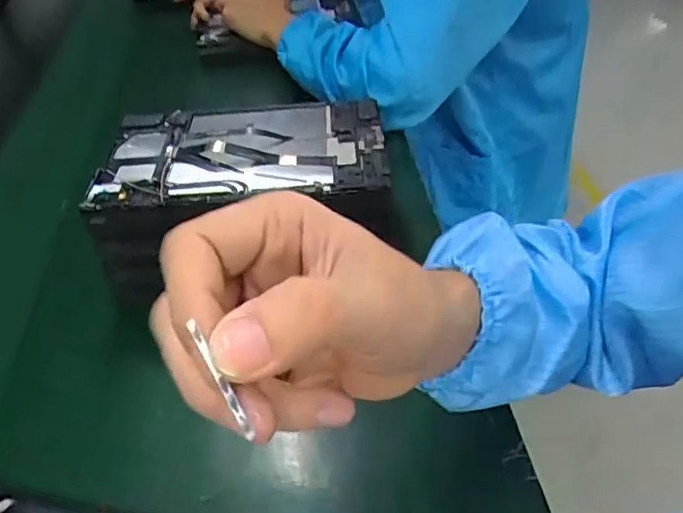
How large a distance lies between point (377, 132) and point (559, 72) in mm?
471

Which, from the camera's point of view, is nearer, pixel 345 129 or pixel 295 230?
pixel 295 230

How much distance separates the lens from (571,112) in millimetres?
896

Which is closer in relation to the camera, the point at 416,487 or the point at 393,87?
the point at 416,487

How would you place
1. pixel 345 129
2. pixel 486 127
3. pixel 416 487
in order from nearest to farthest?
1. pixel 416 487
2. pixel 345 129
3. pixel 486 127

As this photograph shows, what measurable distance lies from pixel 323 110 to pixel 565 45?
458mm

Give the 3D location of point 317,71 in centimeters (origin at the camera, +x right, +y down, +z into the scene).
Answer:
(-3.1, -23.2, 72.6)

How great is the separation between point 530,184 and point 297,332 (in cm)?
83.9

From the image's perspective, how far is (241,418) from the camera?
16.0 centimetres

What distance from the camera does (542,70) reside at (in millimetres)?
805

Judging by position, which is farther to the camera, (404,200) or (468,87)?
(468,87)

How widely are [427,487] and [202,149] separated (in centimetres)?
31.8

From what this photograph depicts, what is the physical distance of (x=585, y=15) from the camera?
0.791 meters

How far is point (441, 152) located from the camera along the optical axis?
2.803ft

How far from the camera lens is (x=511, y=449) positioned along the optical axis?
0.400m

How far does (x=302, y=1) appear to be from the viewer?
3.071 feet

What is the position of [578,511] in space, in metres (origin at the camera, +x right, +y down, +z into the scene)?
(0.384, 0.413, 0.938)

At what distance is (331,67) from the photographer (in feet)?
2.239

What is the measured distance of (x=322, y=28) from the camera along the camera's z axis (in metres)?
0.740

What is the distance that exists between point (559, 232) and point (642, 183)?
0.201ft

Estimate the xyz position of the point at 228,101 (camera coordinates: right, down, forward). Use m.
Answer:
(-0.189, -0.258, 0.961)

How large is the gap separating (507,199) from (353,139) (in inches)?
19.99

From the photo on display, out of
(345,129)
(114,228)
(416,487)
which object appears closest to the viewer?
(416,487)
